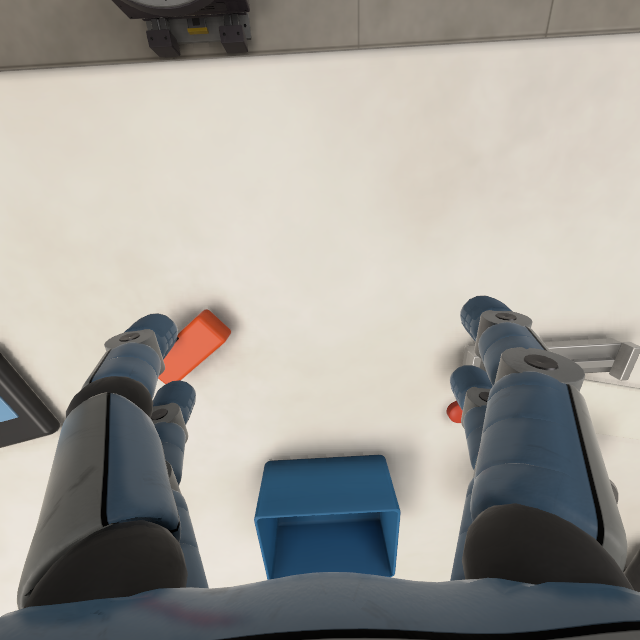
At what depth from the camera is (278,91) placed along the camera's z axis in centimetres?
29.2

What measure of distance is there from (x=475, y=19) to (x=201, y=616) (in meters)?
1.376

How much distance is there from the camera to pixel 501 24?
34.02 inches

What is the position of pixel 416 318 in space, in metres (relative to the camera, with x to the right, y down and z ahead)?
(0.140, -0.002, 0.396)

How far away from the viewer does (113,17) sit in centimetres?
84.2

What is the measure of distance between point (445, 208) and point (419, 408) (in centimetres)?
31.1

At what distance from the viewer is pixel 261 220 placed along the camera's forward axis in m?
0.341

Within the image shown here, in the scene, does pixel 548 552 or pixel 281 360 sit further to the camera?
pixel 281 360

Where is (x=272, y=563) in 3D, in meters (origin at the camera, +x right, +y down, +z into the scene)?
(-0.086, 0.439, 0.492)

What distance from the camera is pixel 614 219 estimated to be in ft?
1.144

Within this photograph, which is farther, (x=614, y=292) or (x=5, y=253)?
(x=614, y=292)

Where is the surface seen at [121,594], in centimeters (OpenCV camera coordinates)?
(-2.4, 3.3, 3.3)

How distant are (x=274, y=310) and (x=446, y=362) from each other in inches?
10.86

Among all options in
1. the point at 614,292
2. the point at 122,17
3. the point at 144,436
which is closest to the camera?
the point at 144,436

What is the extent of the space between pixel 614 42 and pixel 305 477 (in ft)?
2.188

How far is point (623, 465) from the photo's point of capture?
51.9 cm

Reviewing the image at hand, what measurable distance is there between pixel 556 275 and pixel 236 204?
43.7 centimetres

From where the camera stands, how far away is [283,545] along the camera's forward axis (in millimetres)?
522

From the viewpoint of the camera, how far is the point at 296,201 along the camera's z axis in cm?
33.4

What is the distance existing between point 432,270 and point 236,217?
265mm

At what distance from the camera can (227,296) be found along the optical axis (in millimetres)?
378

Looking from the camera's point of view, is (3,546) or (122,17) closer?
(3,546)

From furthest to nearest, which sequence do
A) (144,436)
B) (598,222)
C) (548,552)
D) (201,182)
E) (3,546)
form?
(3,546) > (598,222) > (201,182) > (144,436) > (548,552)
